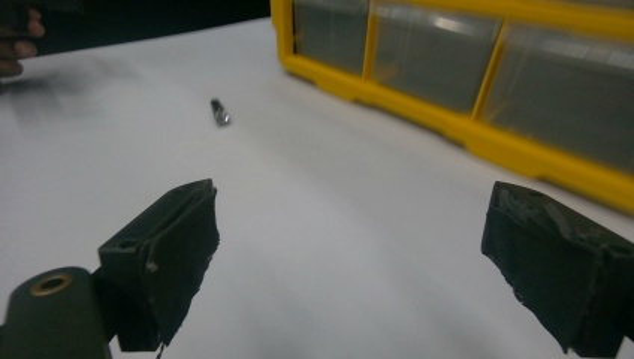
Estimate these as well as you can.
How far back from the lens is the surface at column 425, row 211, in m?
0.228 m.

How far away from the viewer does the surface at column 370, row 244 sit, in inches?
8.0 in.

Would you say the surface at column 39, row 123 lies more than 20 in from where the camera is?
No.

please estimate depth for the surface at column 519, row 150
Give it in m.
0.254 m.

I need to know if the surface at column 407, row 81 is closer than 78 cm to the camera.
Yes.

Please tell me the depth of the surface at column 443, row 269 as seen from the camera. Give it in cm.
18.9 cm.

